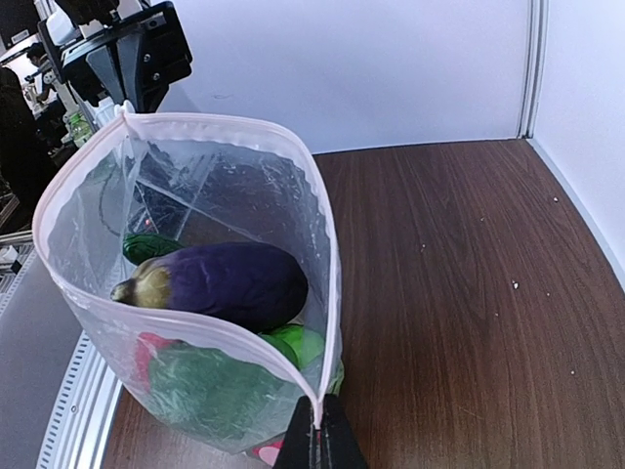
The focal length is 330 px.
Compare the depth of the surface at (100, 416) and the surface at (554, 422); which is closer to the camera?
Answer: surface at (554, 422)
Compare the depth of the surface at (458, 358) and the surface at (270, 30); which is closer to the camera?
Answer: surface at (458, 358)
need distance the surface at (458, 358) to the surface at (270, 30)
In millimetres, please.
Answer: 619
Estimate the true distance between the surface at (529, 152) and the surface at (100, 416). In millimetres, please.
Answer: 864
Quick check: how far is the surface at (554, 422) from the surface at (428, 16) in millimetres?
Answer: 660
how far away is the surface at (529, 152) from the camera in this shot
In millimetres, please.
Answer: 564
